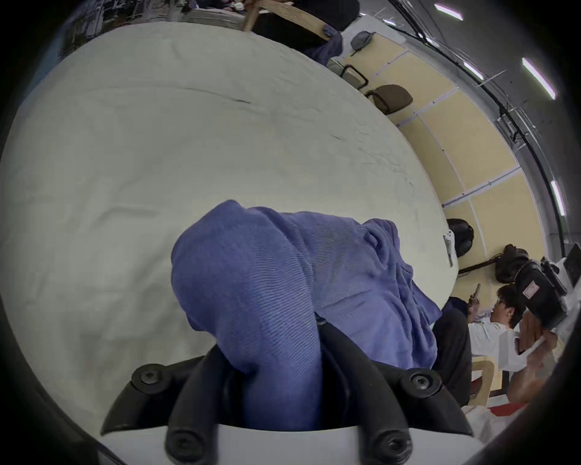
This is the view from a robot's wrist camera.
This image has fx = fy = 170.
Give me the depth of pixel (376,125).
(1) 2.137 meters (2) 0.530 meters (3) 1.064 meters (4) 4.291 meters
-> 2
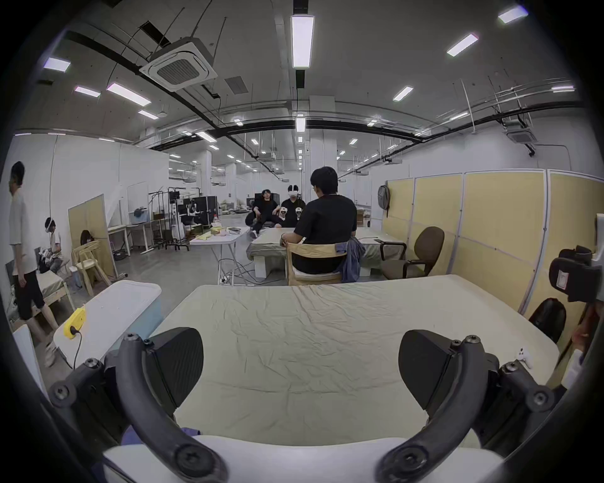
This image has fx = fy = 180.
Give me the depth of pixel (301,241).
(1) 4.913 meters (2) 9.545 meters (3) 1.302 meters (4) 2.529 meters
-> 3
